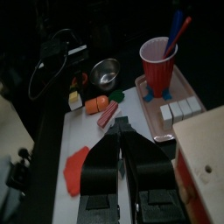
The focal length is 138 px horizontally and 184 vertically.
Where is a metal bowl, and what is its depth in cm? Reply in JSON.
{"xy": [107, 72], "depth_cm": 54.2}
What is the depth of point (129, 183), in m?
0.108
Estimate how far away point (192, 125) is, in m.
0.229
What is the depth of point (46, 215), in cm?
32.0
